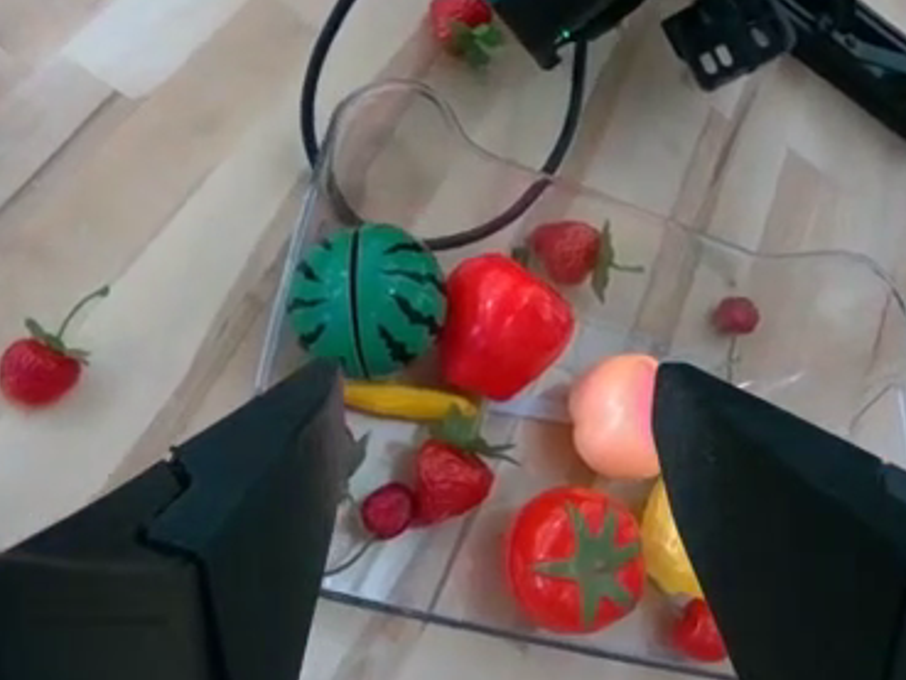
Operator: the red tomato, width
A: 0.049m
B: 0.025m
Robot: A: 0.049m
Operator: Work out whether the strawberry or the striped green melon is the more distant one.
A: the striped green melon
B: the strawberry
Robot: B: the strawberry
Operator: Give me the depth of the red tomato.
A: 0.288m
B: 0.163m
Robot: A: 0.288m
